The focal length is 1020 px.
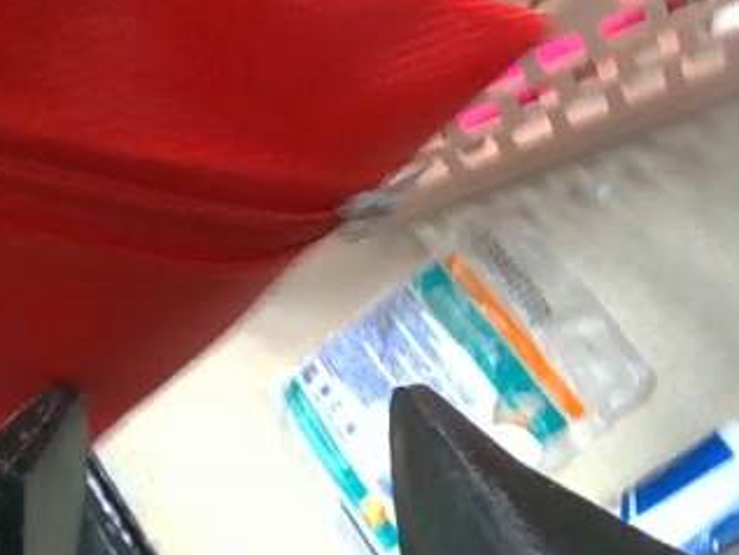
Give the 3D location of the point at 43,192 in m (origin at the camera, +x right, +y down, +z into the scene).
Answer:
(-0.033, -0.009, 0.100)

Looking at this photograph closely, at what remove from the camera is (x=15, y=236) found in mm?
106

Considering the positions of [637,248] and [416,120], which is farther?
[637,248]

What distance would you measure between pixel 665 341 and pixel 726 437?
1.94 inches

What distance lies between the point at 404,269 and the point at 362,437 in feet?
0.238

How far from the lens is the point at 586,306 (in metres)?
0.378

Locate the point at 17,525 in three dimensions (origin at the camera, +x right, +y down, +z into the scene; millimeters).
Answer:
(-35, 24, 96)

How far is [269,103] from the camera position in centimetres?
10.1

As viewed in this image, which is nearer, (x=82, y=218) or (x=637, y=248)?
(x=82, y=218)

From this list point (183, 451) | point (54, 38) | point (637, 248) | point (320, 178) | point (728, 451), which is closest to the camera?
point (54, 38)

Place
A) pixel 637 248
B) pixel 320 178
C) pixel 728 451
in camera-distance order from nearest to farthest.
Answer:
pixel 320 178, pixel 728 451, pixel 637 248

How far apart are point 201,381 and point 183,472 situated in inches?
1.56

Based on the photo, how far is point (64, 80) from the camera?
9.1 cm

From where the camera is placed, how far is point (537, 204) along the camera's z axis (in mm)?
400

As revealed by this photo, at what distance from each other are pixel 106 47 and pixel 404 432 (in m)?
0.063

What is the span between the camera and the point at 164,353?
13.4 cm

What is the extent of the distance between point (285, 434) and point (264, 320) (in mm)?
51

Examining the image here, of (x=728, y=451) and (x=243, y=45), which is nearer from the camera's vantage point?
(x=243, y=45)

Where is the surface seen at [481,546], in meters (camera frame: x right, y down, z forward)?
(0.010, 0.024, 0.091)

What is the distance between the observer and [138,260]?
11.4 cm

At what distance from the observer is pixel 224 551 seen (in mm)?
404

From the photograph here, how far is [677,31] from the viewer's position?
1.115 ft

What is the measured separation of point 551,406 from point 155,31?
0.299 m
